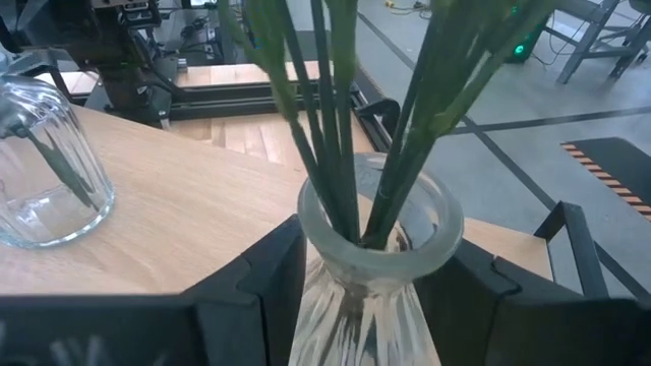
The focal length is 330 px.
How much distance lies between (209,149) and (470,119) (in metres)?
2.289

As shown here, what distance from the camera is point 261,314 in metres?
0.062

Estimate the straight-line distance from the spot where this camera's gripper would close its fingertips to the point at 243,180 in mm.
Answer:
150

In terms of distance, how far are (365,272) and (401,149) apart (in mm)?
31

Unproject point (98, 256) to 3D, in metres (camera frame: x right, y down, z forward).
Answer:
(-0.127, 0.042, 0.183)

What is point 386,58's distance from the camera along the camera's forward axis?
2870 mm

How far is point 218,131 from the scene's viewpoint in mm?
517

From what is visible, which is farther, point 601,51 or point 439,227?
point 601,51

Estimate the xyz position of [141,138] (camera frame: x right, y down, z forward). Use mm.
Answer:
(-147, -35, 263)

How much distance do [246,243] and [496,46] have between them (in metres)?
0.171

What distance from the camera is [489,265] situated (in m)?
0.073

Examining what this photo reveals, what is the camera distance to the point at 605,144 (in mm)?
2129

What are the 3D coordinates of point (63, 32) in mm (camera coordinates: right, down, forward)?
(-246, -141, 307)

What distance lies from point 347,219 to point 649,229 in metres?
2.215

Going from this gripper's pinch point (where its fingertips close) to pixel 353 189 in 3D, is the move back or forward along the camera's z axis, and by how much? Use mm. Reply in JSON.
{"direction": "back", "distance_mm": 22}

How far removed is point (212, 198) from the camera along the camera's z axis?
224 mm

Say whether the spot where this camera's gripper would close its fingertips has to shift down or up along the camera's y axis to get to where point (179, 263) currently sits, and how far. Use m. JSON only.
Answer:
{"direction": "down", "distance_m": 0.028}

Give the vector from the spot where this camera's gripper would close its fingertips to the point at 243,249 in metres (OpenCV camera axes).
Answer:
(-0.059, 0.022, 0.087)

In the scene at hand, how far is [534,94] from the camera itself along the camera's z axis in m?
2.574

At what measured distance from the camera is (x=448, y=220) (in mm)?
84

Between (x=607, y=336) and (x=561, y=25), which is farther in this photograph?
(x=561, y=25)

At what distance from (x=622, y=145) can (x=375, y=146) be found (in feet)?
8.137

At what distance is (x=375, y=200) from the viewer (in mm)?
86

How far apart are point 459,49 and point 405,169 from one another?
0.092ft

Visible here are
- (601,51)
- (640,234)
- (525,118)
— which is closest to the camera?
(640,234)

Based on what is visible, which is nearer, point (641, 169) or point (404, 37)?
point (641, 169)

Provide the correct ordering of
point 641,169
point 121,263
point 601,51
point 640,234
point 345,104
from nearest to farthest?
point 345,104, point 121,263, point 640,234, point 641,169, point 601,51
